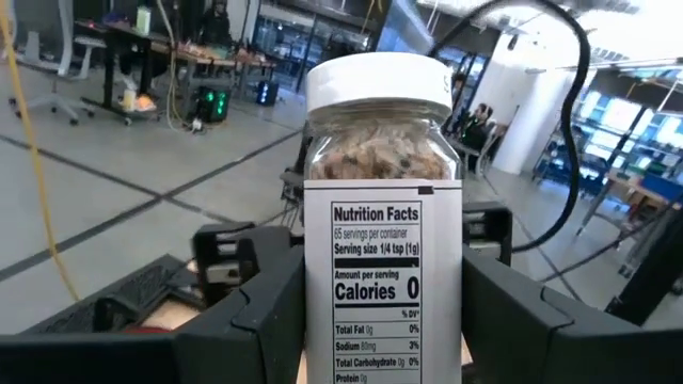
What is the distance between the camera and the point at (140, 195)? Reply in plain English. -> The depth at the point at (140, 195) is 8.3 feet.
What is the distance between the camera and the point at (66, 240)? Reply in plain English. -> The depth at the point at (66, 240) is 6.2 feet.
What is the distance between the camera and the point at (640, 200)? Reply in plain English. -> The depth at the point at (640, 200) is 14.1 feet.
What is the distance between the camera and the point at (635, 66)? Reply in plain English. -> The depth at the point at (635, 66) is 14.1 feet.
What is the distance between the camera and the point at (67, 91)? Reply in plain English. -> The depth at the point at (67, 91) is 11.9 feet.
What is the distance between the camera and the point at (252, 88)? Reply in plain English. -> The depth at the point at (252, 88) is 18.2 feet.
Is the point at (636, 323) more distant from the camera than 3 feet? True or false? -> False
